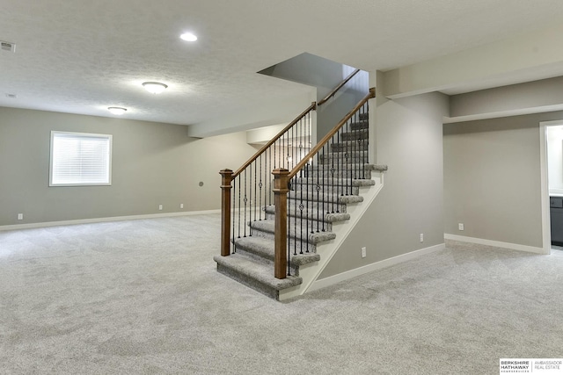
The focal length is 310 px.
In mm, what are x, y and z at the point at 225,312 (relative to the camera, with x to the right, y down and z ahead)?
(-483, 1080, 2721)

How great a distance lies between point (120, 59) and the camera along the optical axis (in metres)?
3.85

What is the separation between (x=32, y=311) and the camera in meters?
2.72

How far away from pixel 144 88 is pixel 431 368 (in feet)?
17.2

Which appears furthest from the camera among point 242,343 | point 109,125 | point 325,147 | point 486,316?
point 109,125

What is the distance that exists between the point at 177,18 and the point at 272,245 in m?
2.44

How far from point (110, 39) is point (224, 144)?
21.9 ft

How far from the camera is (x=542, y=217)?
15.7 feet

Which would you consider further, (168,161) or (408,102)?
(168,161)

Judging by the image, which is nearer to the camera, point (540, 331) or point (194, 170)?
point (540, 331)

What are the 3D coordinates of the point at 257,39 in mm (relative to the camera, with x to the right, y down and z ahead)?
(-249, -1524, 3244)

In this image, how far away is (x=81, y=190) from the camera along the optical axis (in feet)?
24.7

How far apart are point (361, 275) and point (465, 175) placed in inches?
129

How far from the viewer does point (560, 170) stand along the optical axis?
596cm

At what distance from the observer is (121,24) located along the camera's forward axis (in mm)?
2932

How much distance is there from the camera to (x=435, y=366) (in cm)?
195

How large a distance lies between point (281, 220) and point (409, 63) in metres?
2.54

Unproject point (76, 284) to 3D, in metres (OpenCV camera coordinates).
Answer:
(-2.21, 1.05, 3.38)

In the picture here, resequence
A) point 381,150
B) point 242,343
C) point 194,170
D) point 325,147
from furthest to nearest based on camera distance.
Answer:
point 194,170 → point 325,147 → point 381,150 → point 242,343

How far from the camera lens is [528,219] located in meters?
4.93

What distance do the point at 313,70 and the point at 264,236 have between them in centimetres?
279

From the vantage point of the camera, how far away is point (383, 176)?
4082 millimetres

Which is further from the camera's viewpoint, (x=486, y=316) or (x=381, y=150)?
(x=381, y=150)
